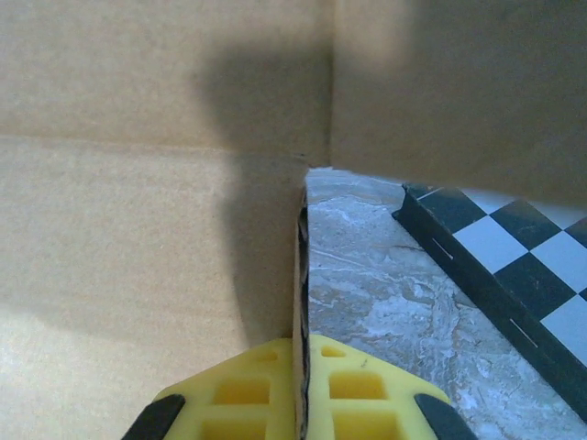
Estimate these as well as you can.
Input: Not the pixel distance, the real one: how far is the surface at (293, 427) from the checkerboard panel at pixel (514, 266)?
Output: ~10.1 in
Input: Of the two, the surface at (295, 387) and the checkerboard panel at pixel (514, 266), which one is farther back?
Output: the checkerboard panel at pixel (514, 266)
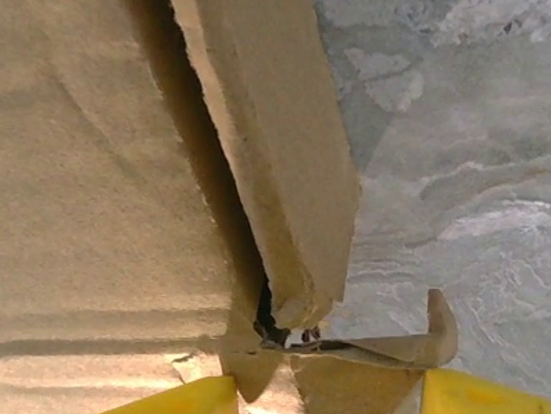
Input: Not the pixel distance, the real one: how far is the surface at (250, 40) from the surface at (339, 52)?
Output: ~1.6 in
Input: Of the two, the surface at (339, 52) and the surface at (418, 311), which one is farther back?
Output: the surface at (418, 311)
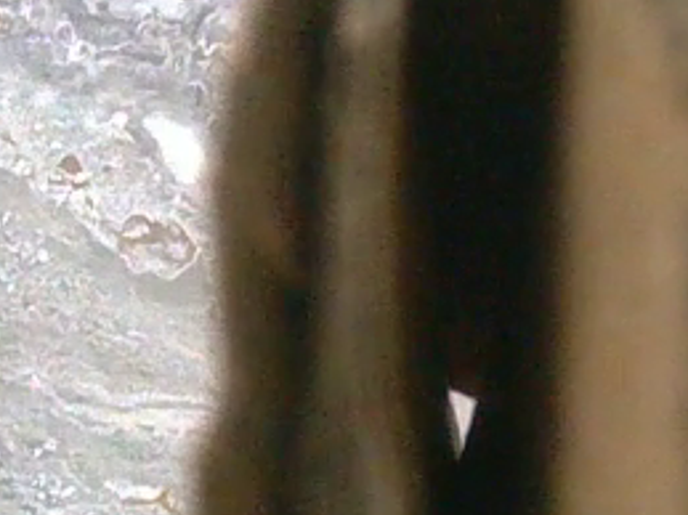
Input: Not the pixel distance, the real one: how far is the surface at (35, 375) from the surface at (51, 203)?
Output: ~1.7 in
